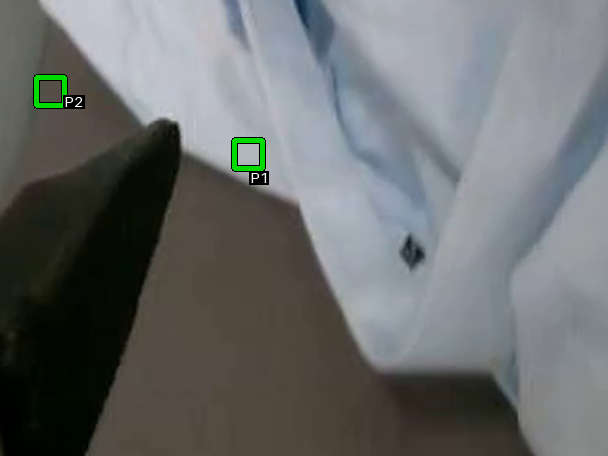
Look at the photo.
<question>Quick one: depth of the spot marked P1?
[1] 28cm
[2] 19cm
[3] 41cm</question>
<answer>3</answer>
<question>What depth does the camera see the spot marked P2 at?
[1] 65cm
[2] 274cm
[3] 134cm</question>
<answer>1</answer>
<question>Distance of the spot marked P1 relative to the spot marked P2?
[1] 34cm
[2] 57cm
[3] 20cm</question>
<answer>1</answer>
